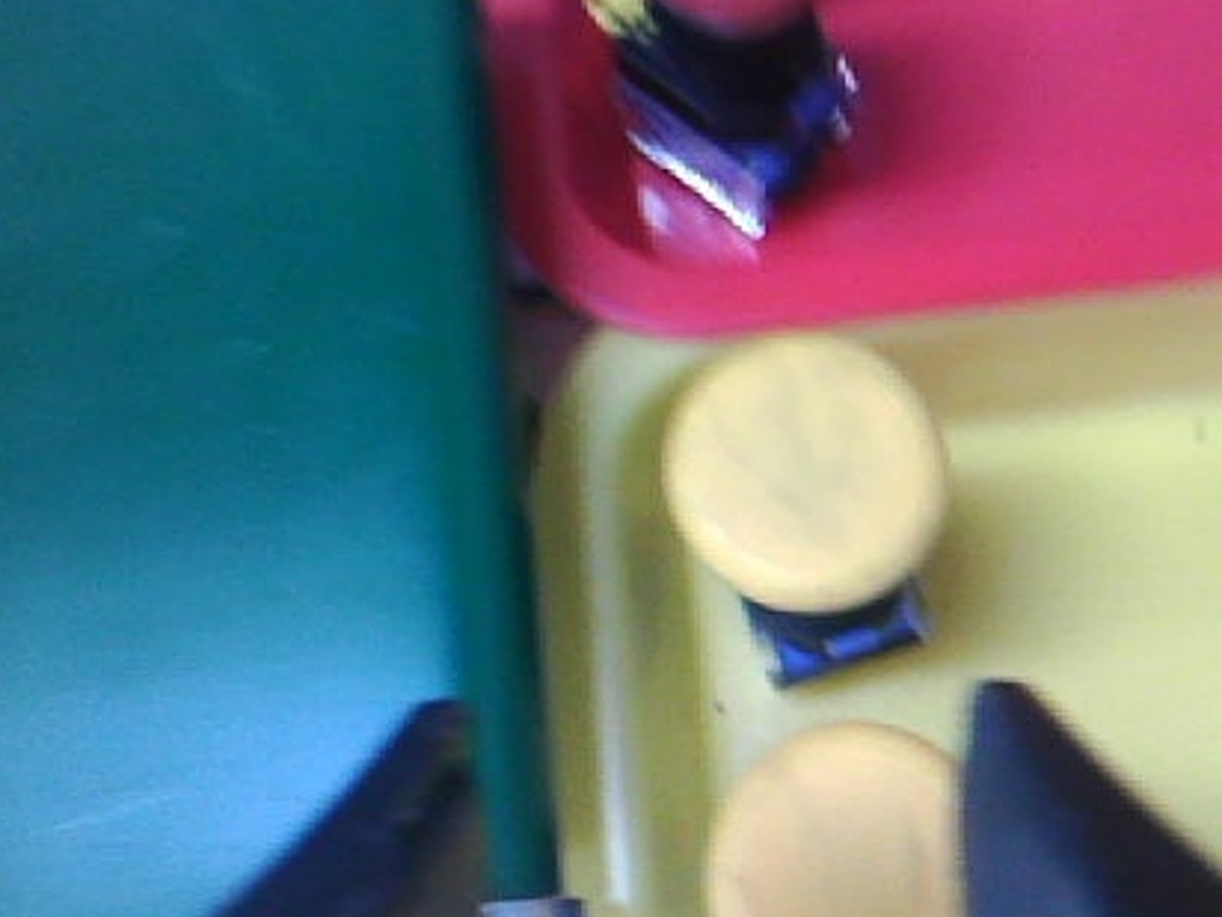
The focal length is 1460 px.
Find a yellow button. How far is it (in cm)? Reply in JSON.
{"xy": [808, 467], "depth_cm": 19.5}
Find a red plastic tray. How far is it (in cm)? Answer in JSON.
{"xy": [1196, 1], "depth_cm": 29.8}
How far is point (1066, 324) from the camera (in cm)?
25.3
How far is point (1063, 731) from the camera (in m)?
0.104
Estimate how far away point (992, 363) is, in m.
0.259
